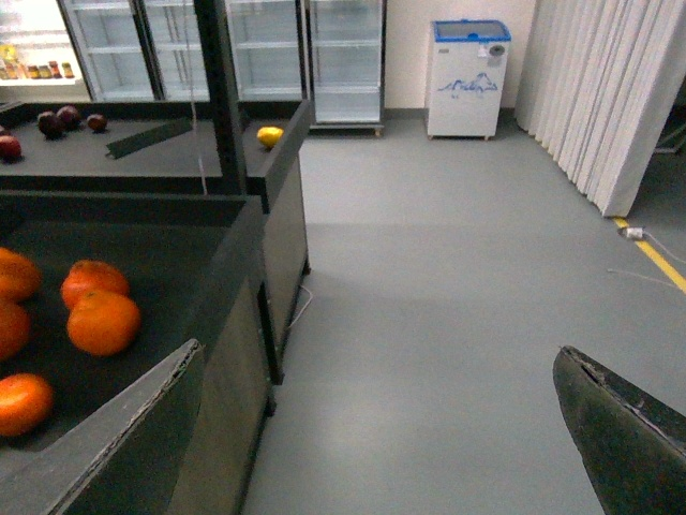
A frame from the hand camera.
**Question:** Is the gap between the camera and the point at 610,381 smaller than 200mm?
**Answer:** Yes

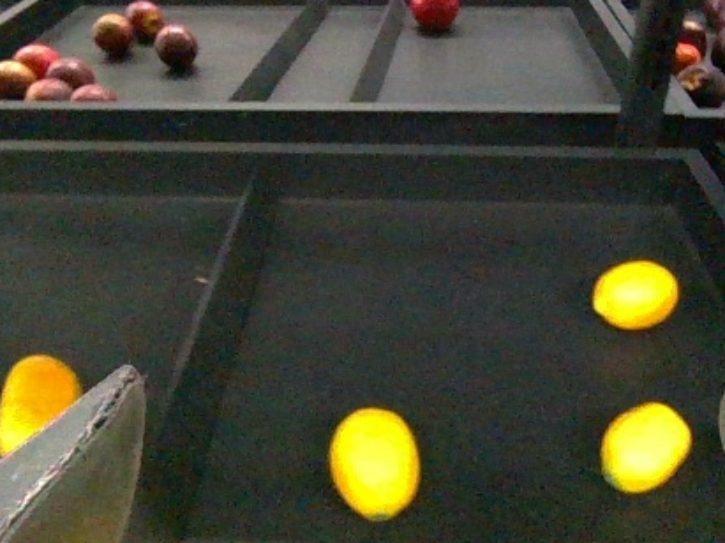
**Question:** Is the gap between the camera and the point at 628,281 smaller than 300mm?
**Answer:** No

